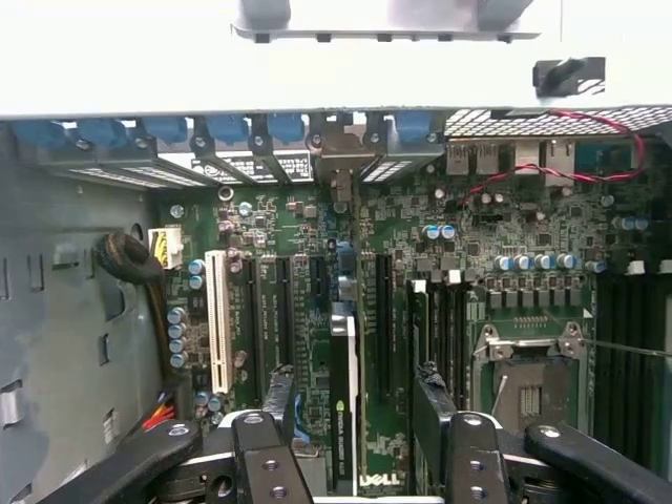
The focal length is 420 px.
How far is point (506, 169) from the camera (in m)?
0.25
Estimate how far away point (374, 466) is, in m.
0.27
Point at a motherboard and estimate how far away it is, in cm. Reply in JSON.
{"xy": [477, 282], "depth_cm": 26.1}
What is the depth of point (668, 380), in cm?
27.0
